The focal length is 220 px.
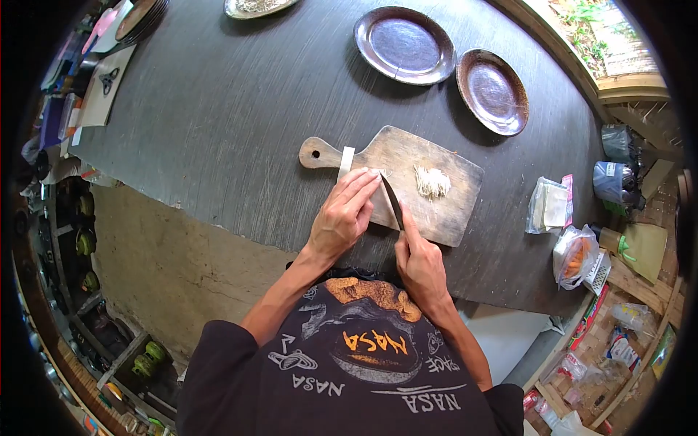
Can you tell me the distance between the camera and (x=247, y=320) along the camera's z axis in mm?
330

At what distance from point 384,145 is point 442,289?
0.247 meters

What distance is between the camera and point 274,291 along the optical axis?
0.341m

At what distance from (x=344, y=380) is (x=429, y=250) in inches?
8.51

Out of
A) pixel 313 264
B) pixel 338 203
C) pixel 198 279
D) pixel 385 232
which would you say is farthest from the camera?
pixel 198 279

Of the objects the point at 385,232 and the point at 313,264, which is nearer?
the point at 313,264

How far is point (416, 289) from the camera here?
0.321m

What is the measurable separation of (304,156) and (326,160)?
3.5cm

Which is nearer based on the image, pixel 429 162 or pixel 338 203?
pixel 338 203

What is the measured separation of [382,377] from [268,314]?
0.228 meters

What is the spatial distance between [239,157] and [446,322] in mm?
442

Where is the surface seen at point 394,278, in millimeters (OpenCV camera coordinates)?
(77, 95, 395)

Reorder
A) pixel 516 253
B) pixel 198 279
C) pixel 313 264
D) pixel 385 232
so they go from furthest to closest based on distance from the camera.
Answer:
pixel 198 279 → pixel 516 253 → pixel 385 232 → pixel 313 264

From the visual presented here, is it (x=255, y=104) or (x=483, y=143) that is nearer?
(x=255, y=104)

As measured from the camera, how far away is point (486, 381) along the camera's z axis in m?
0.288

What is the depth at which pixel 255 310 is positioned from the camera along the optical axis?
0.337m

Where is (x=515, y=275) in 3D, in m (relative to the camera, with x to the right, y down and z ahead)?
(0.410, 0.123, 0.441)

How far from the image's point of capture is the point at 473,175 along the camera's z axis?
1.178 ft

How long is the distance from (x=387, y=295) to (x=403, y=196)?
0.525 ft

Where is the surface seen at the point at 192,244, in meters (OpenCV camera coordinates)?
(-1.121, 0.127, 1.269)

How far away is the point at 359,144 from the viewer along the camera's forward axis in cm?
34.5

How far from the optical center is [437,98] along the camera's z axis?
1.103ft

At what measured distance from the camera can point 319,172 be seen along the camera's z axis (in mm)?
352
